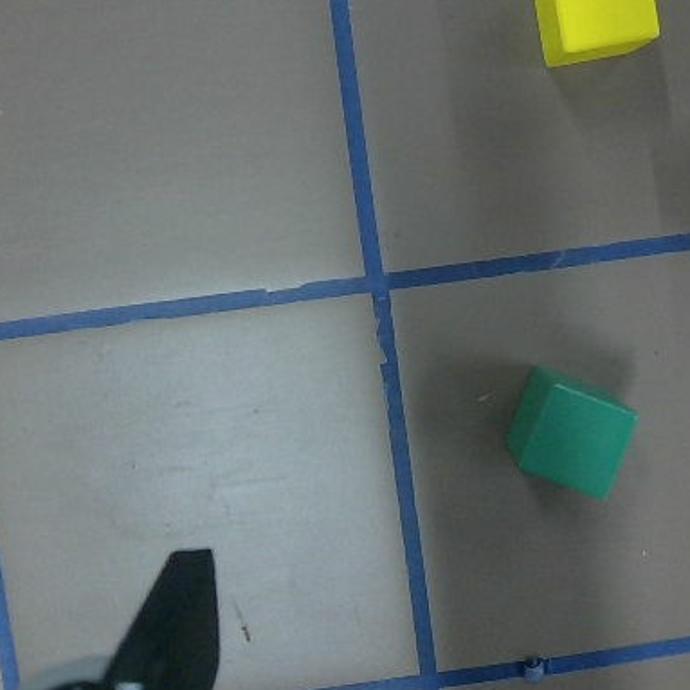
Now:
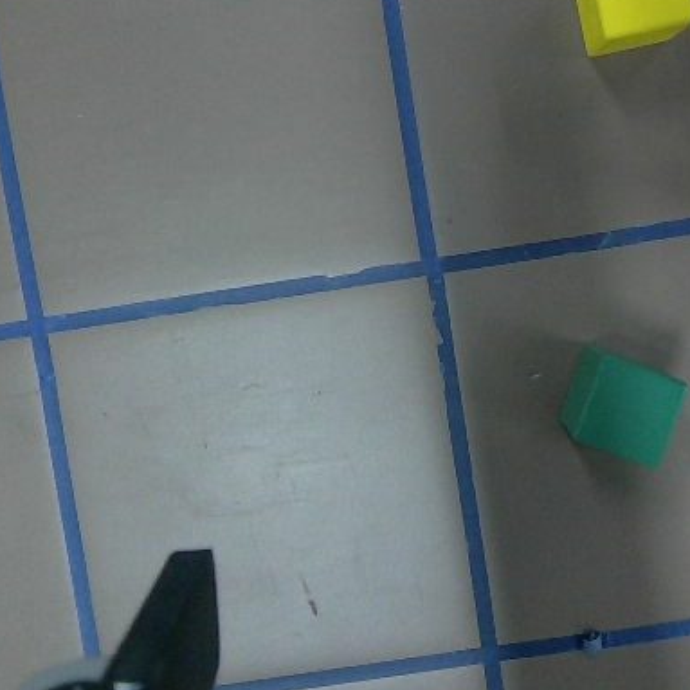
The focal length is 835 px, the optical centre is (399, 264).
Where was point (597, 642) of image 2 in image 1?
[539, 669]
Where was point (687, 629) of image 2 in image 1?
[630, 656]
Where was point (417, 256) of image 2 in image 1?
[361, 272]
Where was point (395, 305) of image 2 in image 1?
[337, 322]
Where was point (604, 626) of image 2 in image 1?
[546, 653]
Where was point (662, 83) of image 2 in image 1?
[622, 97]
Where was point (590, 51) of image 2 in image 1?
[548, 61]
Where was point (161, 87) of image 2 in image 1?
[90, 83]
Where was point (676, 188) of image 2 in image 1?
[633, 207]
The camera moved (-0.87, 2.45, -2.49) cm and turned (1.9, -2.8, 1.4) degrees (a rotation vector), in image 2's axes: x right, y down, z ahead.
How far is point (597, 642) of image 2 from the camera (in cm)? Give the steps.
In image 1: (539, 669)
Lens distortion: small
With the camera's turn undone = (539, 669) rotated by (-1.9, 2.8, -1.4) degrees = (595, 704)
Shift in y = 704 − 642 = 62 px
Pixels from centre = 704 − 264 = 440 px
Depth = (focal length × move down − pixels from centre × move ahead) ÷ shift = (835 × 2.45 − 440 × (-2.49)) ÷ 62 = (2045.75 − (-1095.6)) ÷ 62 = 3141.35 ÷ 62 = 50.7 cm
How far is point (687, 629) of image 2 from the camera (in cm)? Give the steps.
In image 1: (630, 656)
Lens distortion: small
With the camera's turn undone = (630, 656) rotated by (-1.9, 2.8, -1.4) degrees = (689, 690)
Shift in y = 690 − 629 = 61 px
Pixels from centre = 690 − 264 = 426 px
Depth = (focal length × move down − pixels from centre × move ahead) ÷ shift = (835 × 2.45 − 426 × (-2.49)) ÷ 61 = (2045.75 − (-1060.74)) ÷ 61 = 3106.49 ÷ 61 = 50.9 cm
